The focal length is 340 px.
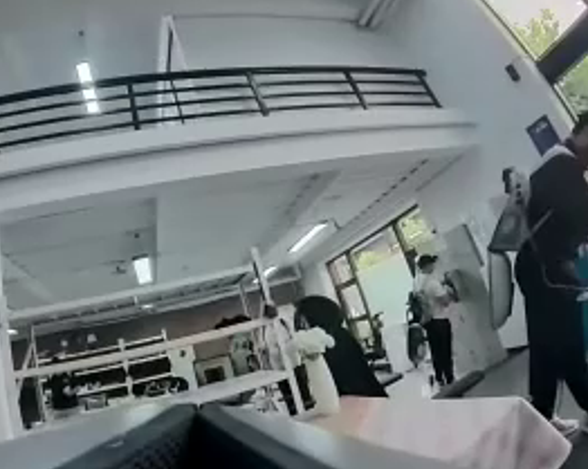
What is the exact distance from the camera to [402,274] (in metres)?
5.544

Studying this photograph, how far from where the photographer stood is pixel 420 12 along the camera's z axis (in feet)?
13.999

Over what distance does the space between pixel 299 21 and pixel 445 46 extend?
1.926 meters

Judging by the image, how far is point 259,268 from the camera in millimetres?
2535

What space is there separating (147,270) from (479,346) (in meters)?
4.236

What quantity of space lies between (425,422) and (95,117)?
3.237 m

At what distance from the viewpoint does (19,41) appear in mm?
3727

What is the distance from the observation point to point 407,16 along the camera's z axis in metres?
4.469

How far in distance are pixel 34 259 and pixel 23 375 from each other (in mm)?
2117

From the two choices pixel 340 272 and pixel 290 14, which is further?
pixel 340 272

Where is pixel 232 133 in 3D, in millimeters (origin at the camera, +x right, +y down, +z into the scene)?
(-480, -828, 2676)

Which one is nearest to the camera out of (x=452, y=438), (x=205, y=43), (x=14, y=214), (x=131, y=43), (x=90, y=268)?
(x=452, y=438)

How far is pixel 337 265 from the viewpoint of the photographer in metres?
6.068

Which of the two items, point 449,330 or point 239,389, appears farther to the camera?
point 449,330

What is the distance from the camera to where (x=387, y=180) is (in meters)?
4.845

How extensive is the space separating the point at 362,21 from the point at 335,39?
69.9cm

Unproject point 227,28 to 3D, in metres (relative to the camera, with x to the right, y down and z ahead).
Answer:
(-0.706, -2.560, 3.776)

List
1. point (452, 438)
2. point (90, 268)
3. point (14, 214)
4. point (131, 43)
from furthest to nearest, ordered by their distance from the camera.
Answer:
point (131, 43), point (90, 268), point (14, 214), point (452, 438)

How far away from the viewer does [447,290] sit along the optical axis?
14.175 ft

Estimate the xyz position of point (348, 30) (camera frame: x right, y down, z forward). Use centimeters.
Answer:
(89.1, -288.4, 455.7)

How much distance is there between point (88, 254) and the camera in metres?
3.661

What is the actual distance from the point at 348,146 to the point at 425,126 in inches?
43.89
